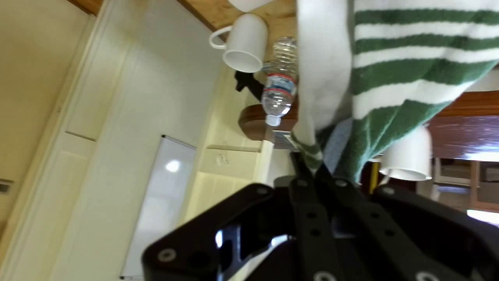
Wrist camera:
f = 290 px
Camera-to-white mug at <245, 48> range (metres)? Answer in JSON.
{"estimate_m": 0.545}
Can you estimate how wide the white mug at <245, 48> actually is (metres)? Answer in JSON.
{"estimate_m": 0.108}
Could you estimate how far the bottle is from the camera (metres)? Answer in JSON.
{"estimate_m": 0.586}
